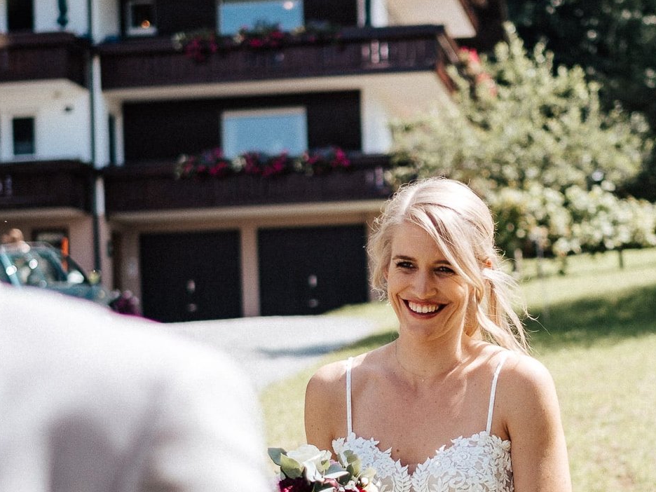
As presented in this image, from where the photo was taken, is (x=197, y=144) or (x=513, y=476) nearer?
(x=513, y=476)

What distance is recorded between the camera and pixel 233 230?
1284 inches

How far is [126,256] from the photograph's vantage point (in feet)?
110

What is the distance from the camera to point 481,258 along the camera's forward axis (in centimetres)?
415

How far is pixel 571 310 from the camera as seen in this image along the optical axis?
783 inches

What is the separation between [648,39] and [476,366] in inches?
694

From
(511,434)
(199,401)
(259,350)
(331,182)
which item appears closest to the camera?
(199,401)

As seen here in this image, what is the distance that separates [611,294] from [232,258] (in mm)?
13186

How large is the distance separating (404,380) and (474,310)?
328mm

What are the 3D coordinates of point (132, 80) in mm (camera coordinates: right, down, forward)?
(-4694, -3974, 31335)

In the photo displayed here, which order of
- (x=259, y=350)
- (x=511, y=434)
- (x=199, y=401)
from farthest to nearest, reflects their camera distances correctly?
(x=259, y=350) → (x=511, y=434) → (x=199, y=401)

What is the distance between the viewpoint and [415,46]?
1192 inches

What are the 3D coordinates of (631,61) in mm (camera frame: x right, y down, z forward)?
(9859, -5963, 40877)

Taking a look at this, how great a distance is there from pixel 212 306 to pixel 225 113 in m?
4.92

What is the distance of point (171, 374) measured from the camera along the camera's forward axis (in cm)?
135

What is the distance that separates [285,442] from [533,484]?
7669mm

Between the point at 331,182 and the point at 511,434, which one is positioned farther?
the point at 331,182

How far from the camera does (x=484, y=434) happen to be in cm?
383

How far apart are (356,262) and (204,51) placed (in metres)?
6.25

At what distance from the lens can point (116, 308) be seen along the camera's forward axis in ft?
63.3

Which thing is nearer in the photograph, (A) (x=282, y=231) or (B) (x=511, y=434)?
(B) (x=511, y=434)

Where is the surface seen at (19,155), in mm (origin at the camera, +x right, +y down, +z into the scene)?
(-7666, -2219, 32296)

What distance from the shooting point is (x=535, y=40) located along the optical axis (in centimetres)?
5023
